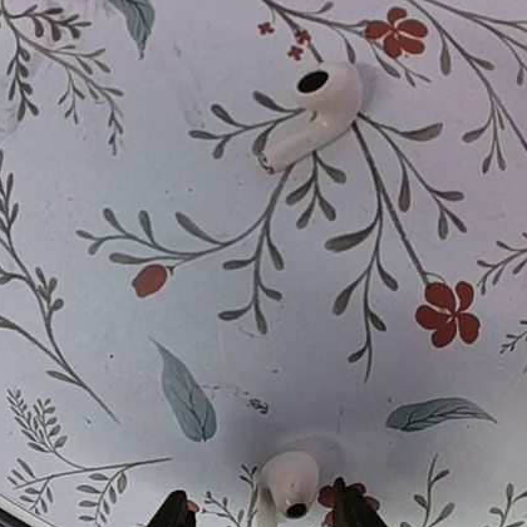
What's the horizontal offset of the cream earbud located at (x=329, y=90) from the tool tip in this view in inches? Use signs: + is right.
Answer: +0.5
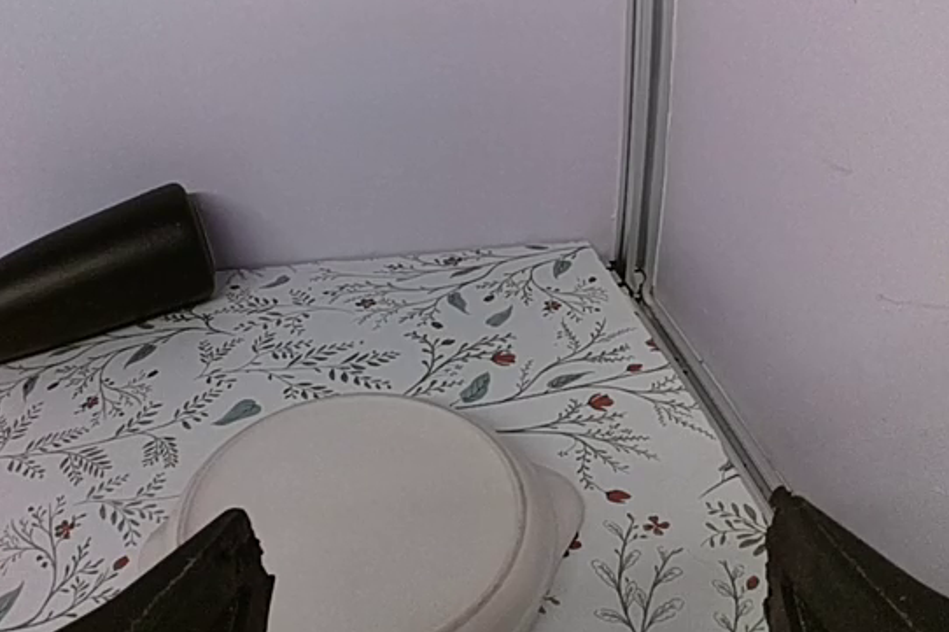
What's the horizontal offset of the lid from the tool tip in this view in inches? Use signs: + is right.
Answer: -2.2
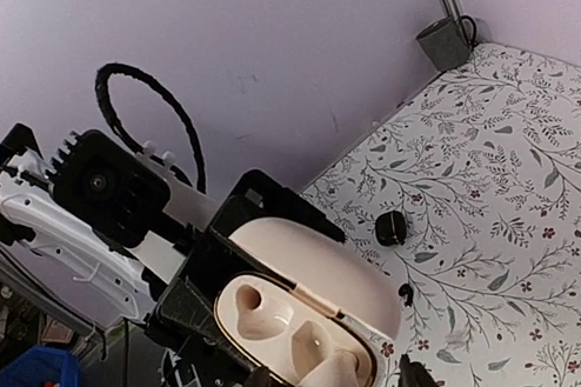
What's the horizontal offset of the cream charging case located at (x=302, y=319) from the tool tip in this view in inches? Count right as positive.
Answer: -0.4
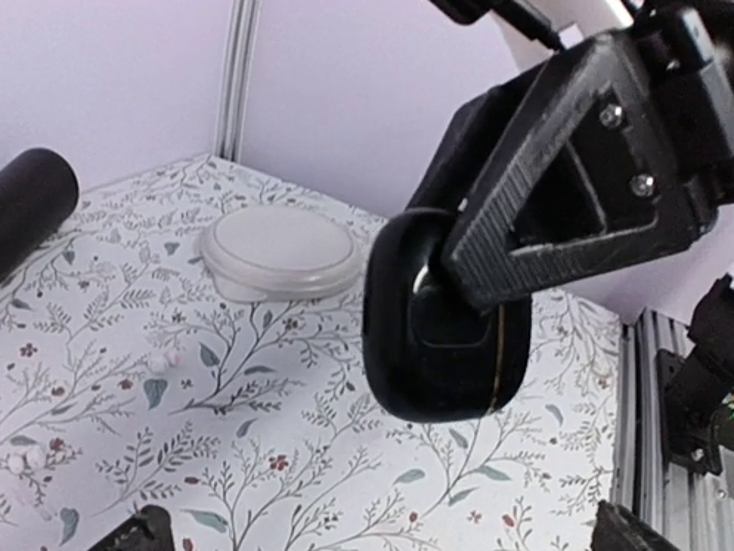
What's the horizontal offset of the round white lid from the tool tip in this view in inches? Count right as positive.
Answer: -5.0
